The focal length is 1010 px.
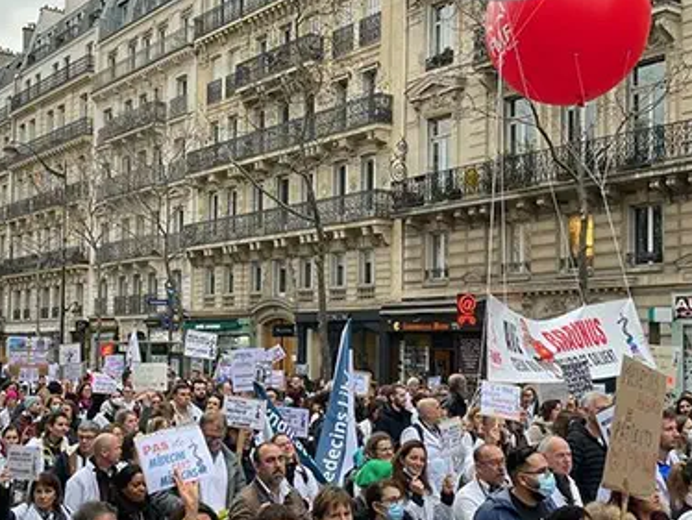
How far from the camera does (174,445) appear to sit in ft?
18.9

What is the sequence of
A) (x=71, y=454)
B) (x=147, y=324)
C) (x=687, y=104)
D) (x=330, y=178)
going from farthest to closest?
(x=147, y=324) → (x=330, y=178) → (x=687, y=104) → (x=71, y=454)

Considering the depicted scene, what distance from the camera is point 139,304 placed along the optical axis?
150 feet

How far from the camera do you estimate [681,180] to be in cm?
2396

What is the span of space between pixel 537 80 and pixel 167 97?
3682 cm

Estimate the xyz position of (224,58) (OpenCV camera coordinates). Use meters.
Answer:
(-5.06, -8.37, 42.20)

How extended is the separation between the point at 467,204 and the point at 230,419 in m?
20.3

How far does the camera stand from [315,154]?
114 ft

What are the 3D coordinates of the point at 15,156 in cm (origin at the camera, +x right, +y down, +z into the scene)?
(-2025, -636, 6125)

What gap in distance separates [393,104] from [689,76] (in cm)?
1088

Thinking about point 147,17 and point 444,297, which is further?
point 147,17

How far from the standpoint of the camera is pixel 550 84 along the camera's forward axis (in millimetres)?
11485

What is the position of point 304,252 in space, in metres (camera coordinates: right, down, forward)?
(-1.51, -0.26, 36.39)

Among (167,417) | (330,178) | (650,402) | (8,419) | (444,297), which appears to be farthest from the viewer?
(330,178)

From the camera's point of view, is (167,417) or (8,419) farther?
(8,419)

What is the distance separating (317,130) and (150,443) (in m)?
30.4

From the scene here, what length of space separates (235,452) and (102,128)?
145 ft

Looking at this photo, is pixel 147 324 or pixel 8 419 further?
pixel 147 324

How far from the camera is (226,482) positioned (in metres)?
8.81

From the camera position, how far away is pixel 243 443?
9.75m

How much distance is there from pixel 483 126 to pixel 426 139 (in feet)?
9.65

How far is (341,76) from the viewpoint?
35088 mm

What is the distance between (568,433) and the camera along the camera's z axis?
8921 millimetres
